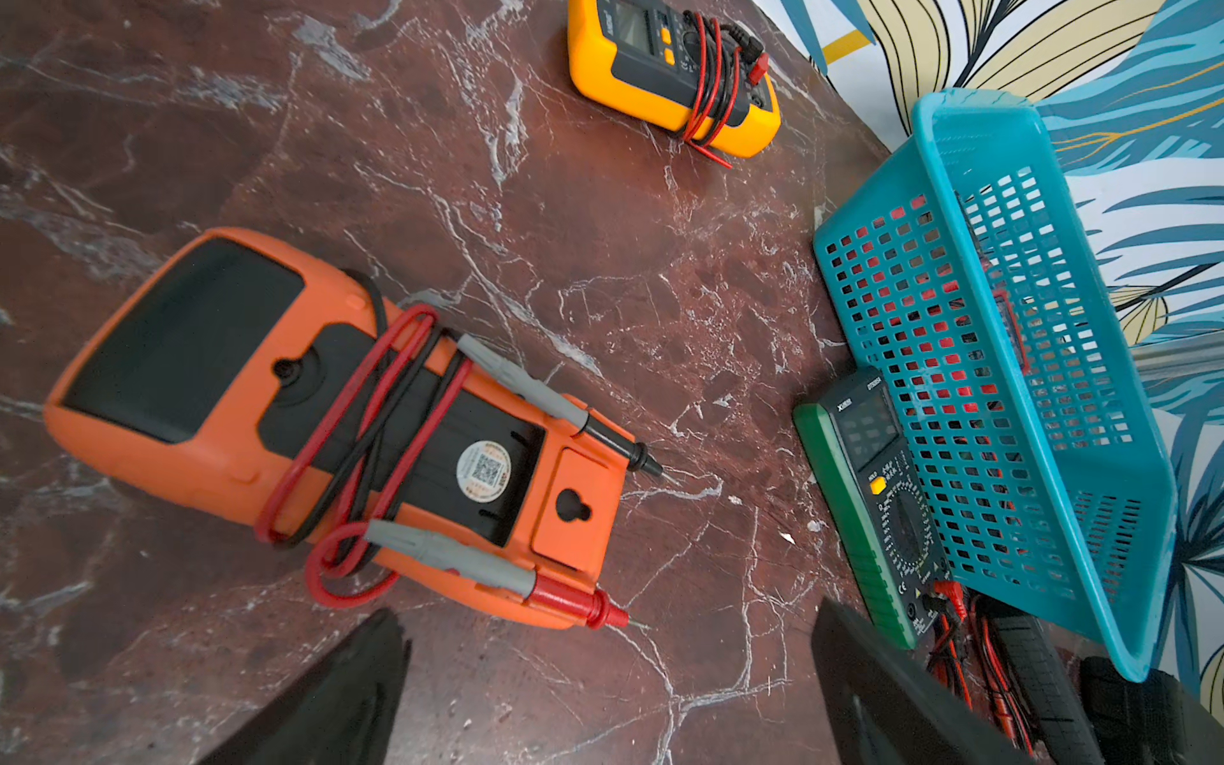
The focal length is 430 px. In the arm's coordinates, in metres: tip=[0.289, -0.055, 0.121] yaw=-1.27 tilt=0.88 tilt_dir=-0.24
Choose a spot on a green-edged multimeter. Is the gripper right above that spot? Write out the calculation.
Green-edged multimeter: at (852, 437)
Going straight down, the gripper lands at: (518, 581)
Gap right in the picture ~ 0.234 m
Gap up in the picture ~ 0.062 m
Picture right, in the arm's axes = (cos(yaw), sin(yaw)) = (cos(-1.27), sin(-1.27)) = (0.296, -0.955)
Picture up, in the arm's axes = (-sin(yaw), cos(yaw)) = (0.955, 0.296)
Move = gap right * picture right + gap up * picture up = 0.234 * (0.296, -0.955) + 0.062 * (0.955, 0.296) = (0.128, -0.205) m
Goal = tip + move = (0.289, -0.055) + (0.128, -0.205) = (0.417, -0.260) m
Length of the move = sqrt(0.128**2 + (-0.205)**2) = 0.242 m
Lined up (within 0.02 m)? 0.242 >= 0.02, so no
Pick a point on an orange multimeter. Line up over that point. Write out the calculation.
Orange multimeter: at (197, 391)
Going straight down, the gripper lands at: (518, 581)
Gap right in the picture ~ -0.091 m
Gap up in the picture ~ 0.051 m
Picture right, in the arm's axes = (cos(yaw), sin(yaw)) = (cos(-1.27), sin(-1.27)) = (0.296, -0.955)
Picture up, in the arm's axes = (-sin(yaw), cos(yaw)) = (0.955, 0.296)
Move = gap right * picture right + gap up * picture up = -0.091 * (0.296, -0.955) + 0.051 * (0.955, 0.296) = (0.022, 0.102) m
Goal = tip + move = (0.289, -0.055) + (0.022, 0.102) = (0.311, 0.047) m
Length of the move = sqrt(0.022**2 + 0.102**2) = 0.104 m
Lined up to begin with (within 0.02 m)? 0.104 >= 0.02, so no
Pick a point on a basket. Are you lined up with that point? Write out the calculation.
Basket: at (954, 256)
Going straight down, the gripper lands at: (518, 581)
Gap right in the picture ~ 0.240 m
Gap up in the picture ~ 0.155 m
Picture right, in the arm's axes = (cos(yaw), sin(yaw)) = (cos(-1.27), sin(-1.27)) = (0.296, -0.955)
Picture up, in the arm's axes = (-sin(yaw), cos(yaw)) = (0.955, 0.296)
Move = gap right * picture right + gap up * picture up = 0.240 * (0.296, -0.955) + 0.155 * (0.955, 0.296) = (0.219, -0.183) m
Goal = tip + move = (0.289, -0.055) + (0.219, -0.183) = (0.508, -0.238) m
Length of the move = sqrt(0.219**2 + (-0.183)**2) = 0.285 m
Lined up (within 0.02 m)? 0.285 >= 0.02, so no
